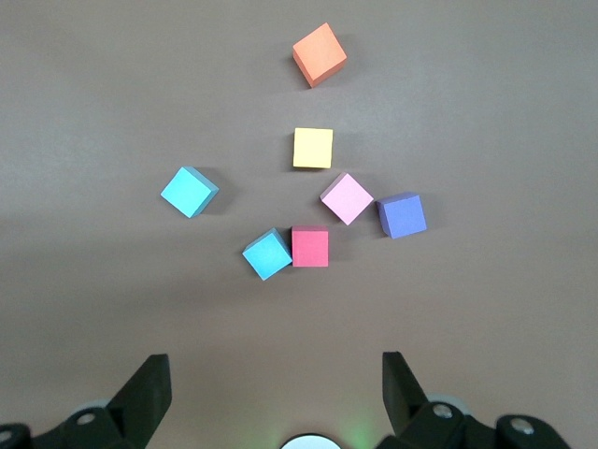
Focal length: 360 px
1. If the gripper fingers can only open to 3.3 cm, is the matte yellow foam cube at column 312, row 153 narrow enough to fit between them?
no
2. Given the bright blue block at column 402, row 210, is the matte yellow foam cube at column 312, row 153 left or right of it in the image?
left
3. width of the pink block at column 346, row 196 more than 10 cm?
no
4. Which 3D move takes the matte yellow foam cube at column 312, row 153 to the pink block at column 346, row 196, stated as camera left/right, up/down and forward/back distances? [cm]
5.4 cm right, 6.7 cm down, 0.9 cm forward
